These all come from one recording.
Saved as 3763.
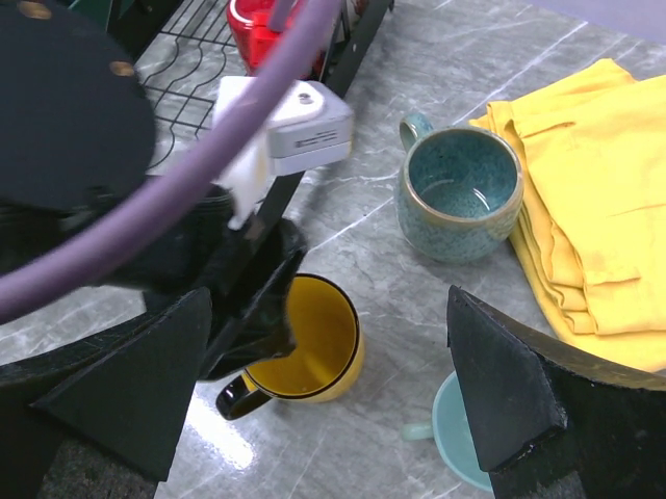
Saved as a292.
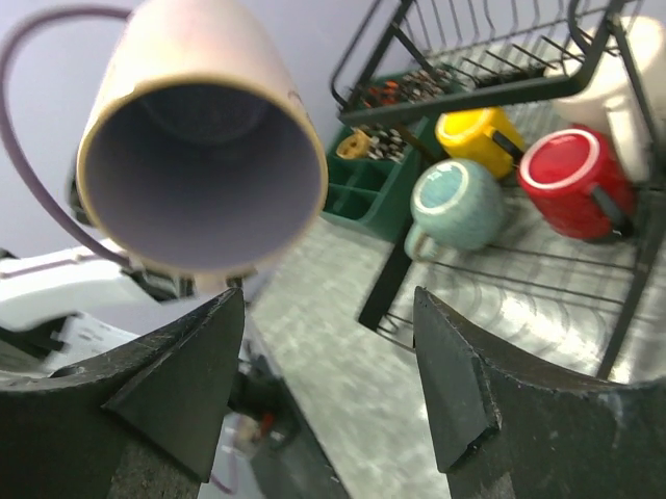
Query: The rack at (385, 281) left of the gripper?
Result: No.
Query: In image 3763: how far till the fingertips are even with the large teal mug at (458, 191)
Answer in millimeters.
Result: Moving straight along its axis, the tool tip reaches the level of the large teal mug at (458, 191) after 213 mm.
